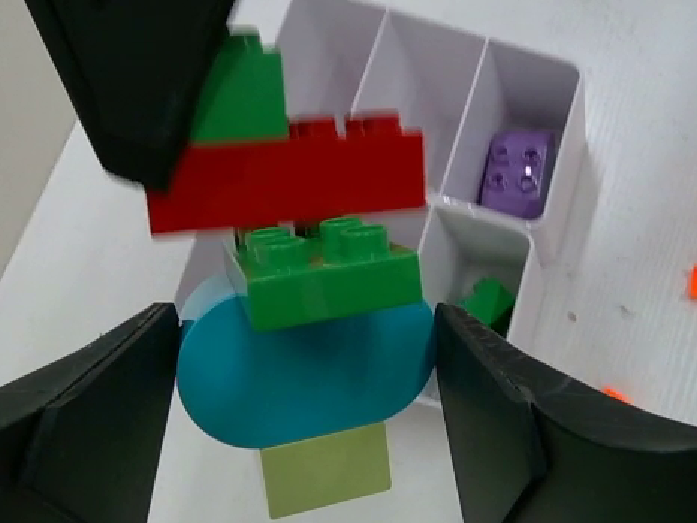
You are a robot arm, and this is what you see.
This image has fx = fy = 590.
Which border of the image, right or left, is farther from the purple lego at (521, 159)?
Left
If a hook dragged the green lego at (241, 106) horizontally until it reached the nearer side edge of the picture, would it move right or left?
Left
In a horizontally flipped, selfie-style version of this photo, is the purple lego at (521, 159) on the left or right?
Left
